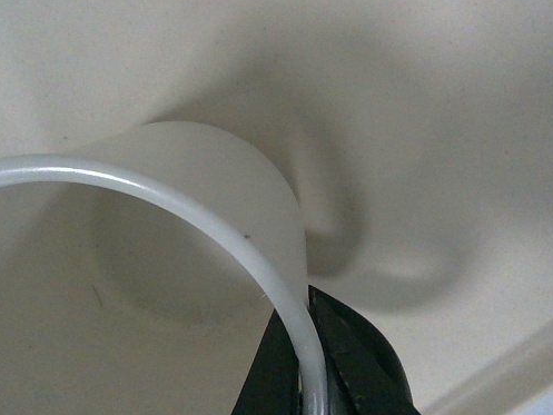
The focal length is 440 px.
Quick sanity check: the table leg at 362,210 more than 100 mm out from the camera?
not in this picture
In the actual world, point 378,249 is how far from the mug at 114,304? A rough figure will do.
~102 mm
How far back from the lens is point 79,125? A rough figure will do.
~159 mm
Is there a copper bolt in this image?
no
